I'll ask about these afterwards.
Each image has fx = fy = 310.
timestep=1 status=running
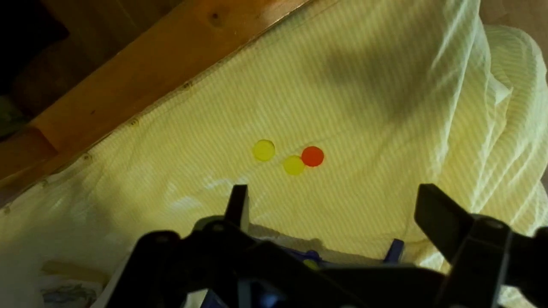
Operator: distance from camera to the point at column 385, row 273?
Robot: Close to 93 mm.
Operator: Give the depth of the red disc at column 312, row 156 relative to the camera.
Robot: Roughly 462 mm.
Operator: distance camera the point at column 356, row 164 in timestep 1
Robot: It's roughly 453 mm from the lens.
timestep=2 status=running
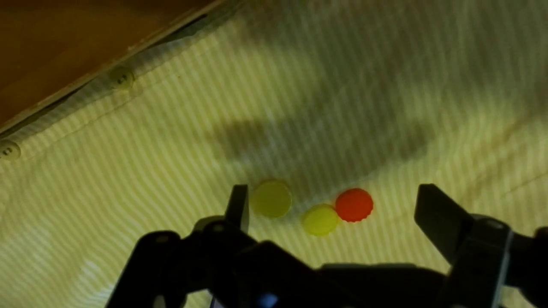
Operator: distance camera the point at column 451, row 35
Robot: Looks like 215 mm.
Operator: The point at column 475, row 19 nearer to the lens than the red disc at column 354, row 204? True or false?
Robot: True.
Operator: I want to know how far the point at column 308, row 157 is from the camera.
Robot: 253 mm.
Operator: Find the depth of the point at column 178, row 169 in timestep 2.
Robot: Depth: 253 mm.
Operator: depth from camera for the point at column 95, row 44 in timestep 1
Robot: Approximately 1292 mm.
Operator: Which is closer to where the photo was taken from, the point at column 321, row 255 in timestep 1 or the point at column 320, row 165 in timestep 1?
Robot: That would be the point at column 320, row 165 in timestep 1.
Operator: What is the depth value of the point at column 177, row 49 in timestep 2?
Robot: 221 mm or so.
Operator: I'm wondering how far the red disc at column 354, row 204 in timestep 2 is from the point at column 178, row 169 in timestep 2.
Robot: 148 mm or so.
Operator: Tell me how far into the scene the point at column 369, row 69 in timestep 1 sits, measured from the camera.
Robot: 390 mm.
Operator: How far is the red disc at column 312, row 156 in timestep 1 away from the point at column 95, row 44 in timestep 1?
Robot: 1241 mm or so.
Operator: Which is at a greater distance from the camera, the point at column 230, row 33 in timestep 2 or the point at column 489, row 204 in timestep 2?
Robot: The farther one is the point at column 489, row 204 in timestep 2.
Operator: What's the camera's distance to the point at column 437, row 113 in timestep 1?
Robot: I'd say 380 mm.
